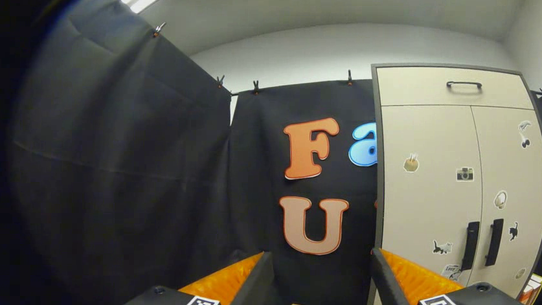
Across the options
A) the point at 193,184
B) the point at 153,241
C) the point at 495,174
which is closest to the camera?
the point at 495,174

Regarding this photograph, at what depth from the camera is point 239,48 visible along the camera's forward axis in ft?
7.639

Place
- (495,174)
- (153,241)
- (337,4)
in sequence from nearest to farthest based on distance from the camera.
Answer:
(495,174) → (153,241) → (337,4)

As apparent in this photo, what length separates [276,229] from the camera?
100.9cm

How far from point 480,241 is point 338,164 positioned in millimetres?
711

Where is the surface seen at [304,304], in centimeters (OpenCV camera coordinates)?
(11.6, 94.1, 84.4)

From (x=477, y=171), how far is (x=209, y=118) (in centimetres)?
111.7

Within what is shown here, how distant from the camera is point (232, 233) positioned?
3.408ft

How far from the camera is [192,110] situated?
919 mm

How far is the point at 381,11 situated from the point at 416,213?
92.02 inches

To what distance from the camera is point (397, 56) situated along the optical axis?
4.651 feet

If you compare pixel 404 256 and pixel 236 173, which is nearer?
pixel 404 256

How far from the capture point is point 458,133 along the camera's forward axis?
0.355 m

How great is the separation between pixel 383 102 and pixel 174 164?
0.782 m

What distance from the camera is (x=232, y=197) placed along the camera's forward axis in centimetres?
108.6

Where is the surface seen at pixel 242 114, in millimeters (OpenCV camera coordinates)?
(-177, -252, 1219)

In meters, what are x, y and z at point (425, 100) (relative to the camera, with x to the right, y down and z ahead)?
(0.397, -0.164, 0.418)

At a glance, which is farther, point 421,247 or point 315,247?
point 315,247

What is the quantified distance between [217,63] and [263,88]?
1592mm

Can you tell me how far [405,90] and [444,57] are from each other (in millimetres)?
1581

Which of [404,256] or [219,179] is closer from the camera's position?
[404,256]

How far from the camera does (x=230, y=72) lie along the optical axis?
2.215 meters

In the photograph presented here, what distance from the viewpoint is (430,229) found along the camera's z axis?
342 mm
